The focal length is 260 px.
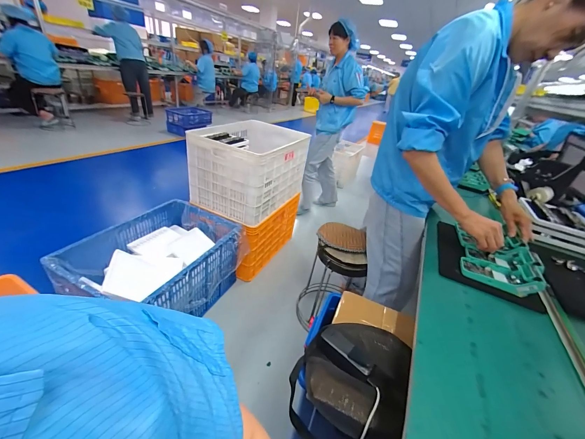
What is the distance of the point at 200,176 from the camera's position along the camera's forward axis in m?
1.342

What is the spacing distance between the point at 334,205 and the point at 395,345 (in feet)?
6.523

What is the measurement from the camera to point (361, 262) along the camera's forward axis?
3.690 ft

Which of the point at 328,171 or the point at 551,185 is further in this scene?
the point at 328,171

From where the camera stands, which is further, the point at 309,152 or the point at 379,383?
the point at 309,152

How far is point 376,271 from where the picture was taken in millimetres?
1094

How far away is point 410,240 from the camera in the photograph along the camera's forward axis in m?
0.987

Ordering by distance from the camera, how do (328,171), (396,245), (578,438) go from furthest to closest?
(328,171) > (396,245) > (578,438)

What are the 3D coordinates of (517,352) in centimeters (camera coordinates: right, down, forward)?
(45.9, 27.2, 52.8)

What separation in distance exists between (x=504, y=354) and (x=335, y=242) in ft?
2.466

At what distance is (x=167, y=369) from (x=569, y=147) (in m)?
2.120

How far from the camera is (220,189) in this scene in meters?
1.339

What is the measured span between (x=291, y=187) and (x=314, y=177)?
652 millimetres

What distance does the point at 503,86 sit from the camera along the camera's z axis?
2.656ft

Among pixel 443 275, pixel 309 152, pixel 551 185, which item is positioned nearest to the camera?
pixel 443 275

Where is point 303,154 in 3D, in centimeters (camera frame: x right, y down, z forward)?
(6.4, -40.9, 163.0)

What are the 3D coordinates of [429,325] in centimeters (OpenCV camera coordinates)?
(29.7, 22.9, 56.1)

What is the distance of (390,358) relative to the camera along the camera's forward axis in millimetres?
600

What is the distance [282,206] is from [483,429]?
1.306 meters

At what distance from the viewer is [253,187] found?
4.152 feet

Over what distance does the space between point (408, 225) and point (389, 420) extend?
64.4 cm

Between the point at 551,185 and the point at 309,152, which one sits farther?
the point at 309,152

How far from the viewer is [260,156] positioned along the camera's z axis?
1169mm
